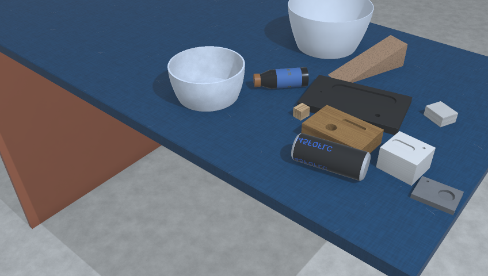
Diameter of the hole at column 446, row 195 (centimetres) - 3 centimetres
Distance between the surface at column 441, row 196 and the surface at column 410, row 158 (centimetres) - 8 centimetres
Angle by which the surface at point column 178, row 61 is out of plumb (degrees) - 5 deg
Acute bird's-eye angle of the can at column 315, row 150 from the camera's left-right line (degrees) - 27 deg
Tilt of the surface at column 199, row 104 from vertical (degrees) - 16 deg
